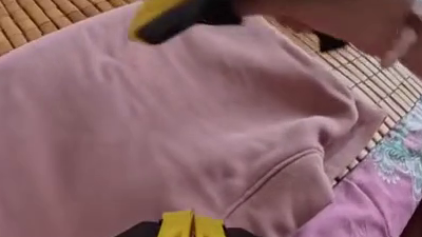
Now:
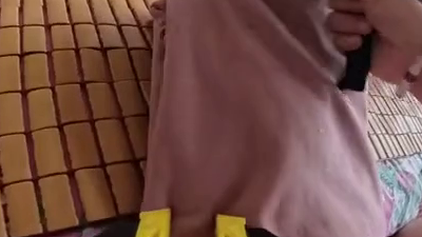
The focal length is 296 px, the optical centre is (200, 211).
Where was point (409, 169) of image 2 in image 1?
[415, 125]
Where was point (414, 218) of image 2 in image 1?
out of view
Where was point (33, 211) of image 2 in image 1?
out of view
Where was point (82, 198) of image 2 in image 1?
out of view
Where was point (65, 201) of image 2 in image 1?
out of view
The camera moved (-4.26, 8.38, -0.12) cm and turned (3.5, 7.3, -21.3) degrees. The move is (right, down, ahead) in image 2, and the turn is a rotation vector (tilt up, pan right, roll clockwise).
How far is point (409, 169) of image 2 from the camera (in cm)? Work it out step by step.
In image 1: (415, 125)
Lens distortion: too large to triangulate
Estimated depth ≈ 45.0 cm
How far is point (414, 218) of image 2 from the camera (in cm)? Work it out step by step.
In image 1: out of view, so can't triangulate
Estimated depth ≈ 43.3 cm
